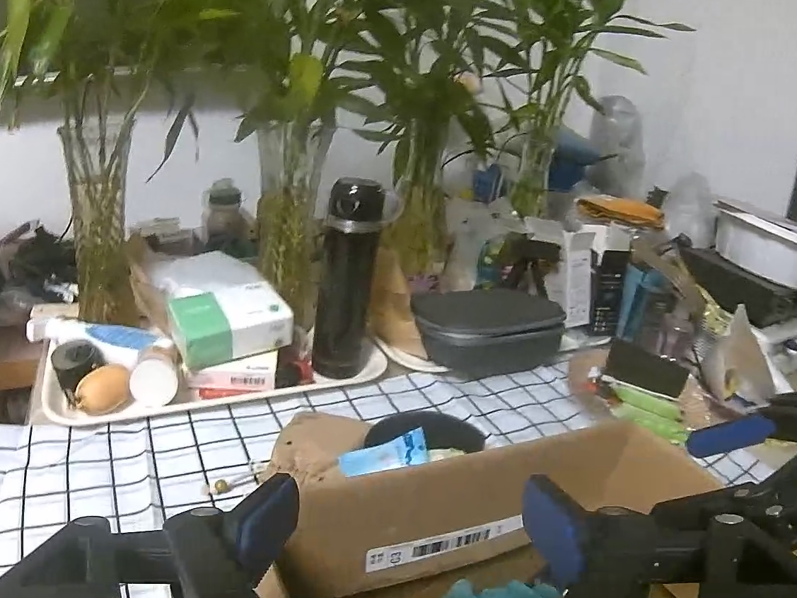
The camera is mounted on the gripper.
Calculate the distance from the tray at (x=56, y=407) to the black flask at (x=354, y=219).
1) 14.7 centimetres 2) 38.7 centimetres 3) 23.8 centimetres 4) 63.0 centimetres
2
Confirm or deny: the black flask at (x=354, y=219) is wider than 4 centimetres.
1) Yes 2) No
1
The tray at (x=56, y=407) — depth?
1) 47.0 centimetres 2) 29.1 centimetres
1
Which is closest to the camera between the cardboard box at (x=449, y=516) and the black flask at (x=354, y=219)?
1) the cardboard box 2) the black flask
1
